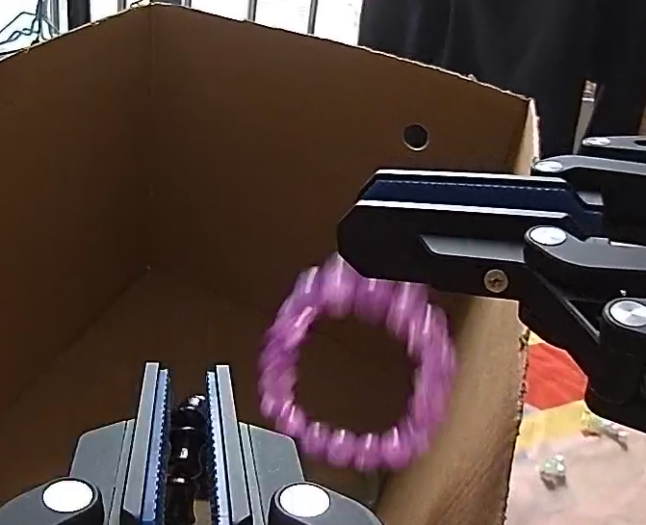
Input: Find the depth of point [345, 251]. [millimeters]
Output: 139 millimetres.
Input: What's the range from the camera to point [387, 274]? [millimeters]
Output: 136 millimetres.
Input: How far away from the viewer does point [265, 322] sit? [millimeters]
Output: 423 millimetres.
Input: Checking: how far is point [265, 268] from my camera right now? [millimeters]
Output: 408 millimetres.
